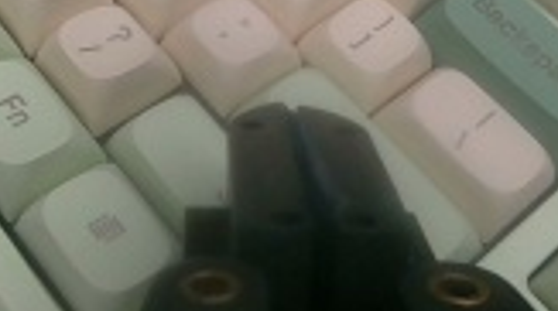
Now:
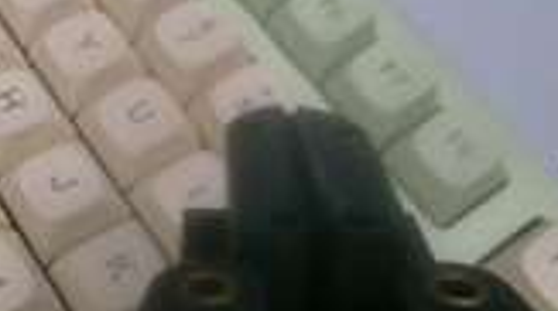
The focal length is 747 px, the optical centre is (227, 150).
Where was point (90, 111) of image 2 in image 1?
out of view
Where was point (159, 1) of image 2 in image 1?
out of view
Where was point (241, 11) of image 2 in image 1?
out of view
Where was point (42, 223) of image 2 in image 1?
out of view
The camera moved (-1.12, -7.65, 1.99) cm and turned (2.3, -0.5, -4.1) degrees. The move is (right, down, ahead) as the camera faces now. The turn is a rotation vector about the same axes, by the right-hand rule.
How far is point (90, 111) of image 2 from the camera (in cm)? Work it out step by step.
Same point in image 1: out of view, so can't triangulate
Depth by eye ≈ 13.8 cm
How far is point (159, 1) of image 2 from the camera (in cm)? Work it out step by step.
Same point in image 1: out of view, so can't triangulate
Depth by eye ≈ 15.0 cm
